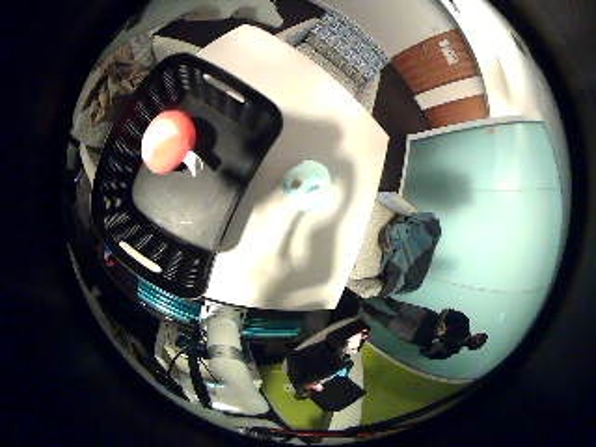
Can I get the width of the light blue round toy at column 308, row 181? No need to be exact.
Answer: Around 11 centimetres.
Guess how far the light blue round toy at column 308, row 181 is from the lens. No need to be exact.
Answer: Around 29 centimetres.
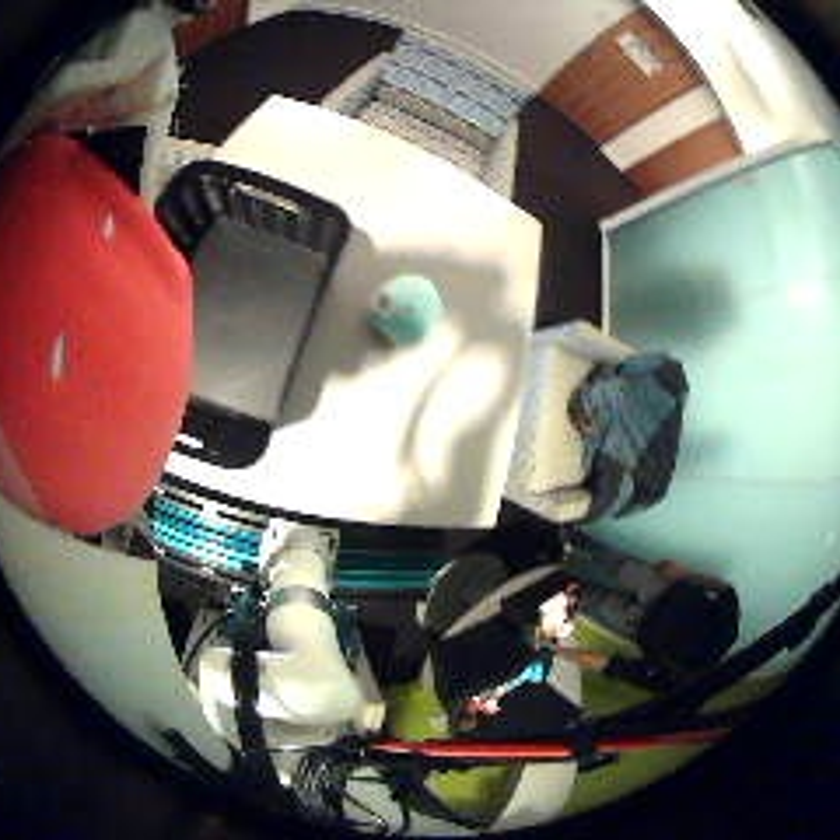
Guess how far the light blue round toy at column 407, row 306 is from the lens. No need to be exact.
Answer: Around 39 centimetres.
